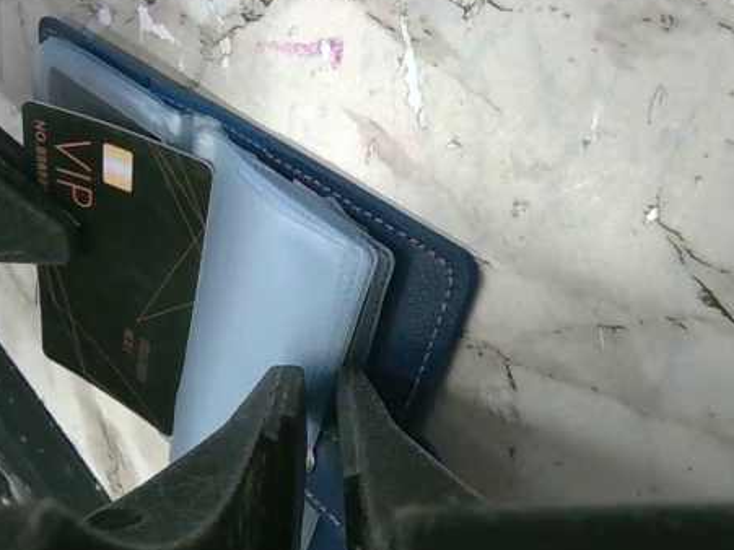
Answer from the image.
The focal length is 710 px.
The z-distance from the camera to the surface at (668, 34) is 10.0 centimeters.
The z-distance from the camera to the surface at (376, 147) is 14.0 centimeters.
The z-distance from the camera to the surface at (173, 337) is 18.6 centimeters.
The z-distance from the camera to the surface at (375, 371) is 14.5 centimeters.
